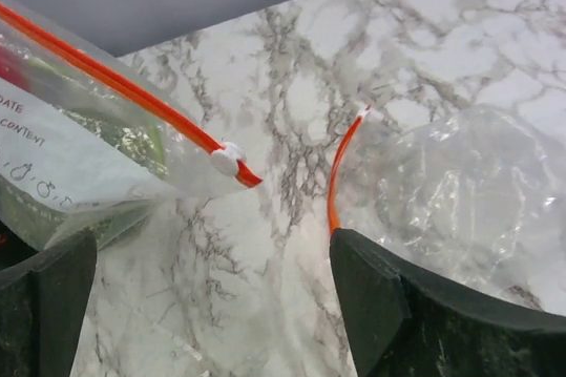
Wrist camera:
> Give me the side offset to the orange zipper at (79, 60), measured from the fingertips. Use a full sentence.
Compared with the fingertips, the orange zipper at (79, 60) sits off to the side by 6.6cm left.
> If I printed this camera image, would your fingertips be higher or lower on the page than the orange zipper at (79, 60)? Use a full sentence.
In the camera image, the fingertips appear lower than the orange zipper at (79, 60).
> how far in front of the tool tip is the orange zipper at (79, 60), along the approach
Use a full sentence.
The orange zipper at (79, 60) lies ahead of the gripper tips, along the gripper axis, by 9.5cm.
